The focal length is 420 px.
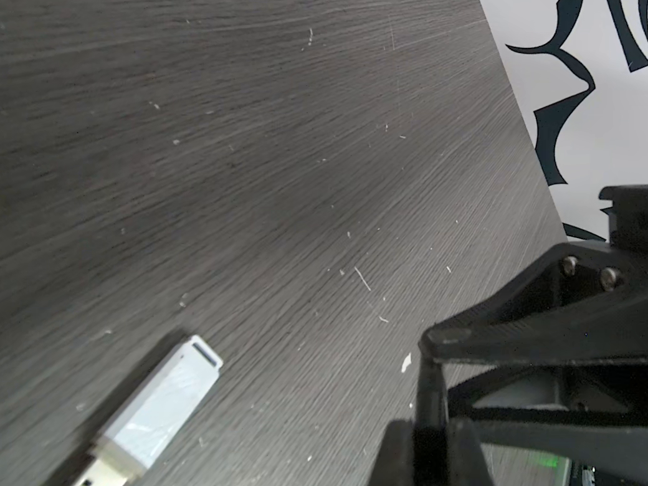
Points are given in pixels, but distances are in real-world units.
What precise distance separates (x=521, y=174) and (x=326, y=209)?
0.329 meters

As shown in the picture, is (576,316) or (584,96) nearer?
(576,316)

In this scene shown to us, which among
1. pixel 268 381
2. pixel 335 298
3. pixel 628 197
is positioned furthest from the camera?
pixel 335 298

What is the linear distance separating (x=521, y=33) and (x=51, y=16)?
53.5 cm

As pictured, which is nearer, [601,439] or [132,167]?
[601,439]

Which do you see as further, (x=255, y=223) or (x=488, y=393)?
(x=255, y=223)

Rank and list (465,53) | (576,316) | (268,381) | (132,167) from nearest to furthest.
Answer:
(576,316) < (132,167) < (268,381) < (465,53)

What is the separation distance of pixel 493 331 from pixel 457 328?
0.038ft

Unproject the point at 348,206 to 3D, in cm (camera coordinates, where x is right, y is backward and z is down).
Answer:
(1.7, -24.6, -2.0)

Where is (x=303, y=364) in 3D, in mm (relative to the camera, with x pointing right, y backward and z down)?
(-7, -206, 52)

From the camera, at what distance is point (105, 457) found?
0.479 feet

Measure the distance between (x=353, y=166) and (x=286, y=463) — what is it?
150 millimetres

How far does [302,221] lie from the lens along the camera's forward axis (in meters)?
0.221

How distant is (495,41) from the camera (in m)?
0.484

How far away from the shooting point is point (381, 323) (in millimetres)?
246

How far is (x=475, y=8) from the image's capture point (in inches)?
18.03

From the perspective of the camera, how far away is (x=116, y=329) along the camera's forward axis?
160mm

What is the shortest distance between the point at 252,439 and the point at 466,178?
10.55 inches

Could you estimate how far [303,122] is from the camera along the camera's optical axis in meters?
0.235

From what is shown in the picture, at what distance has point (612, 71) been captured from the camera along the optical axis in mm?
461

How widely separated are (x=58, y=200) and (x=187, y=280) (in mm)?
47

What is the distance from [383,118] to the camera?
28.7 centimetres

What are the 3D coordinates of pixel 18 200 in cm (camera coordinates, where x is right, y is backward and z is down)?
(-8.8, -15.0, -1.3)
